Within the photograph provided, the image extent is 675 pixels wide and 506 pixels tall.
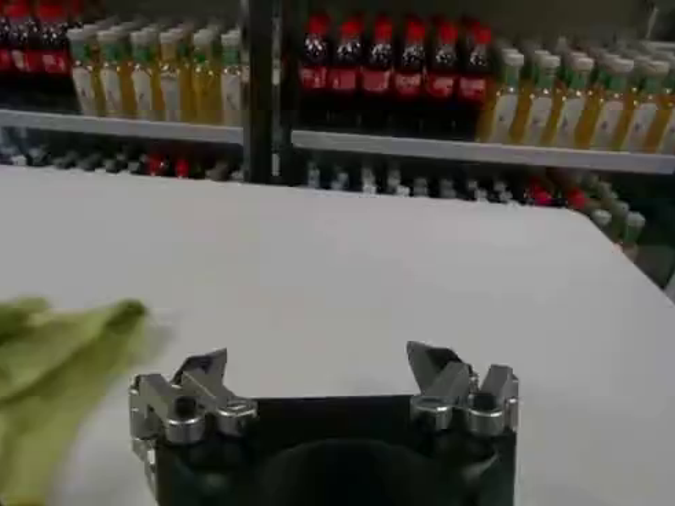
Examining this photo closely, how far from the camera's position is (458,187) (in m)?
1.24

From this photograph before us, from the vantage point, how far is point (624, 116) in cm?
103.3

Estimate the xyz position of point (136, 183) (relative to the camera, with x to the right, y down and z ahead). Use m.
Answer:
(-0.265, -0.091, 0.585)

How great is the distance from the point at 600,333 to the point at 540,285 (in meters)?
0.07

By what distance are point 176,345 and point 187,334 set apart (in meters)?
0.01

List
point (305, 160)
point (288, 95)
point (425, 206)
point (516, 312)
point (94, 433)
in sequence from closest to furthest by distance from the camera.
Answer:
point (94, 433)
point (516, 312)
point (425, 206)
point (288, 95)
point (305, 160)

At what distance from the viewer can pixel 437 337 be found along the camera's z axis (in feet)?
1.21

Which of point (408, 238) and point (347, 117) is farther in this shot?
point (347, 117)

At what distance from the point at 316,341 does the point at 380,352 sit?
4.9 cm

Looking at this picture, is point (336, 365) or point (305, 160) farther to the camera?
point (305, 160)

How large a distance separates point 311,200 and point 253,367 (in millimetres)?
298

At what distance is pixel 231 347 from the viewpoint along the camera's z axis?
33.6cm

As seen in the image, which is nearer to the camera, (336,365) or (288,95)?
(336,365)

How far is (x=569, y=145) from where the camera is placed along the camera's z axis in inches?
42.01

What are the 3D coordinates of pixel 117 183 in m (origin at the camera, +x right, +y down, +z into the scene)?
(-0.288, -0.091, 0.579)

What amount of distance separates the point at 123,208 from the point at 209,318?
0.24m

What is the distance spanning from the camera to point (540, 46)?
1112mm

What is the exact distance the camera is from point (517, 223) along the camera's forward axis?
566 mm

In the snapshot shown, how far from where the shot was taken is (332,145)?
41.92 inches

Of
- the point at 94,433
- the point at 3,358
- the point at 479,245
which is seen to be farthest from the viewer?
the point at 479,245

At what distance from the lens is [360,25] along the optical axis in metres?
1.02

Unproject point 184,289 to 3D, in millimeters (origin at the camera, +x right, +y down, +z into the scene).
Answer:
(-135, 32, 394)

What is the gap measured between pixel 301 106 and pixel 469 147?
1.294ft
